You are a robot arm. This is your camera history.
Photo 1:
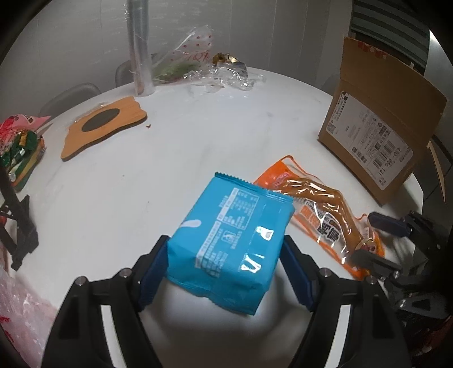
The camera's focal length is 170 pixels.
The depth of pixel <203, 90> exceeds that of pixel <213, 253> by 27.9 cm.
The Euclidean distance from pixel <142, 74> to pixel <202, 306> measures 46.9 cm.
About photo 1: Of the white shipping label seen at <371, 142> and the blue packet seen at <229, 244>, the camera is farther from the white shipping label.
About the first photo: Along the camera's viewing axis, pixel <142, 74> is 32.0 cm out.
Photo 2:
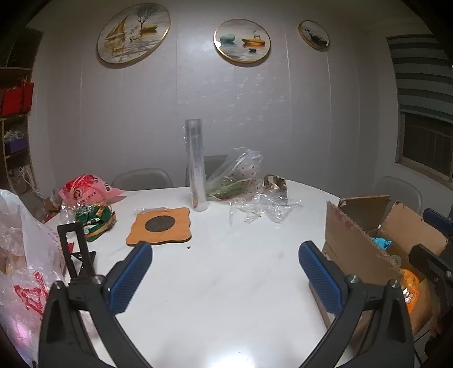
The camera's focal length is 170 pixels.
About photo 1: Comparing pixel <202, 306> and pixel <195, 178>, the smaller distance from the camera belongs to pixel <202, 306>.
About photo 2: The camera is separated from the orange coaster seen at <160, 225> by 48.1 cm.
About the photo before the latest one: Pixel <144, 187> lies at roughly 17.6 cm from the camera.
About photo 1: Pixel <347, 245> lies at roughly 13.3 cm from the camera.
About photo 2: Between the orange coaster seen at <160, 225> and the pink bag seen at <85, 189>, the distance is 37.2 cm.
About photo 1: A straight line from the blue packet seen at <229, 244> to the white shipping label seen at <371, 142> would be 22.0 cm long.
